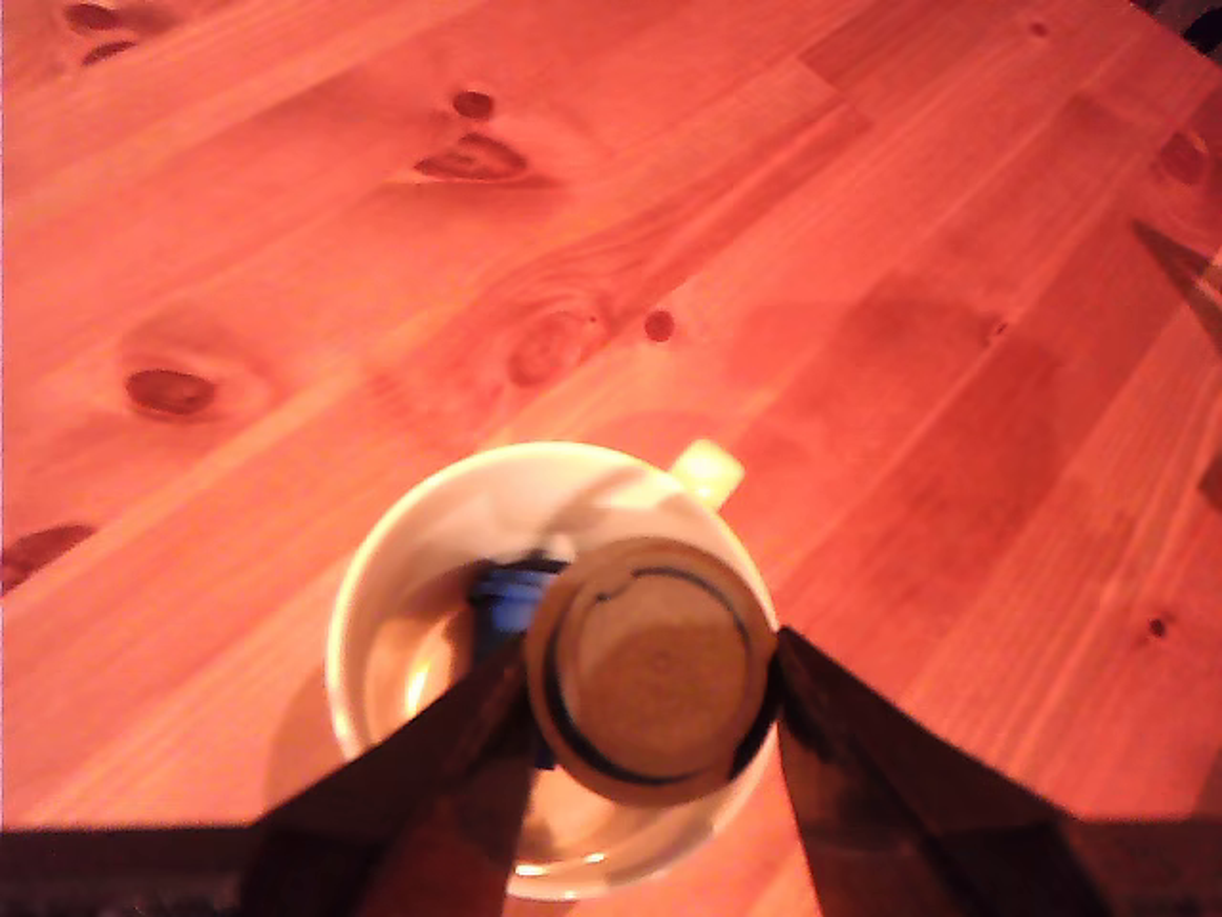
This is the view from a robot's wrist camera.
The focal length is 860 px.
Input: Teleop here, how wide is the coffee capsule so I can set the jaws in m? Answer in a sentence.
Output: Side to side, the width of the coffee capsule is about 0.033 m.
